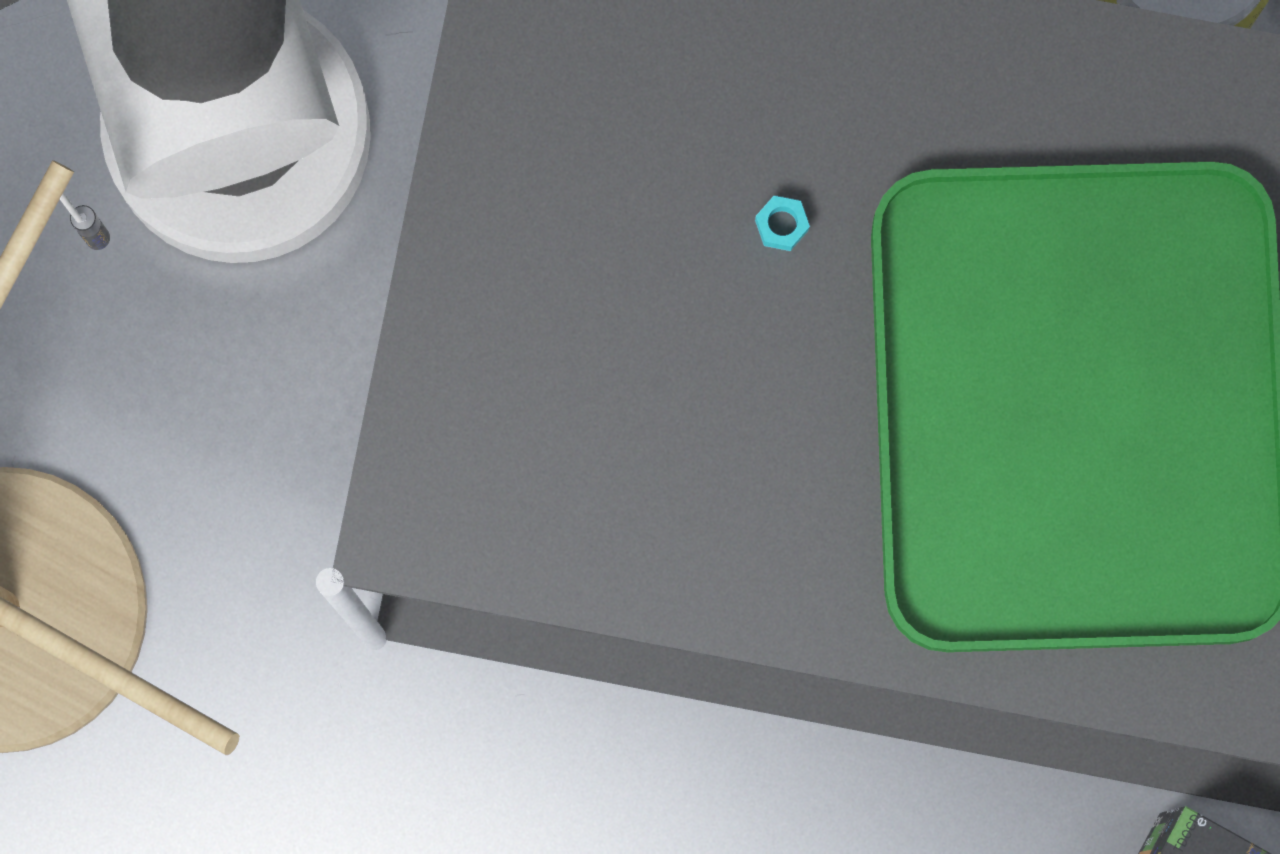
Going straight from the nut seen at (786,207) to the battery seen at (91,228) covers 1 ft.
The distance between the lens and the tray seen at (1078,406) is 5 ft.
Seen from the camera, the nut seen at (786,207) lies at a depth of 5 ft.
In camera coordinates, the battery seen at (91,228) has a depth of 5 ft.
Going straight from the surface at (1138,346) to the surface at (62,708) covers 2 ft.
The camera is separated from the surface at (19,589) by 6 ft.
